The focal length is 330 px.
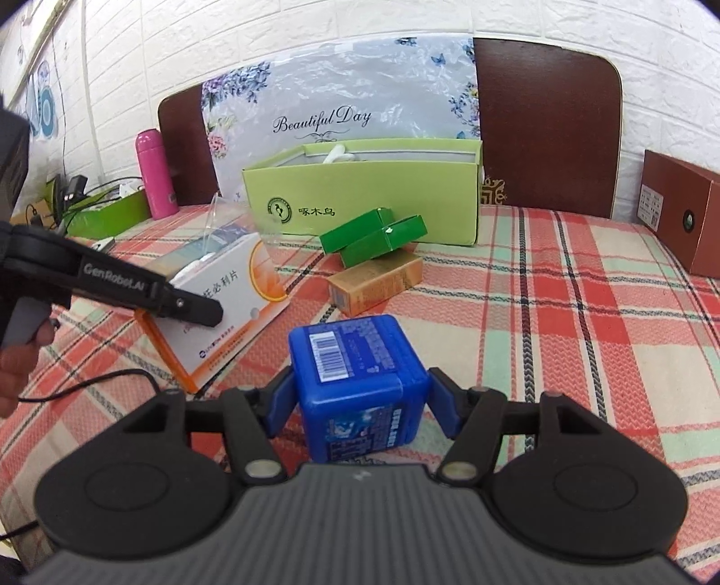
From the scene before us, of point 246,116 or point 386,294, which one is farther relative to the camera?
point 246,116

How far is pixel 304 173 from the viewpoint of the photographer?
35.2cm

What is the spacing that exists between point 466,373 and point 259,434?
16.2 centimetres

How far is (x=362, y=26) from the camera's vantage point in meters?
0.387

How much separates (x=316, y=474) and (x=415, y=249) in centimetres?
30.8

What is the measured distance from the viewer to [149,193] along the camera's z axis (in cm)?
58.7

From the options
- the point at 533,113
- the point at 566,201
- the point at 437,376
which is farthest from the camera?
the point at 566,201

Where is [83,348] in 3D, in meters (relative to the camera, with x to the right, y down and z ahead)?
(-0.286, 0.057, 0.253)

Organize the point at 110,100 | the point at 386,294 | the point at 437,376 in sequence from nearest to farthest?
the point at 437,376 → the point at 386,294 → the point at 110,100

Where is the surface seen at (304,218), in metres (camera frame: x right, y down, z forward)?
(-0.067, -0.088, 0.387)

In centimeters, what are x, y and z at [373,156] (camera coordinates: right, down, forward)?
(1.8, -20.1, 46.6)

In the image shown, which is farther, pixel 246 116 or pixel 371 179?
pixel 246 116

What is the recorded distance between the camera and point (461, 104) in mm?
391

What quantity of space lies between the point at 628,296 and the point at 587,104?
27.7 centimetres

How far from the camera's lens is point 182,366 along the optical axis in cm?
18.4

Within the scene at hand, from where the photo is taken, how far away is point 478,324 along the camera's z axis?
24.1 centimetres

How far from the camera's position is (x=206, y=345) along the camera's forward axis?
0.200 meters

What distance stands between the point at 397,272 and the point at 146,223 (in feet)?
1.884

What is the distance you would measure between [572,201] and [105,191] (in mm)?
1072

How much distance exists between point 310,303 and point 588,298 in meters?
0.246

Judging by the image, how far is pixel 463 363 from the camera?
0.690ft

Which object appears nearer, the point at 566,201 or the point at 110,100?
the point at 566,201

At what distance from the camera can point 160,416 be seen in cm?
7.4
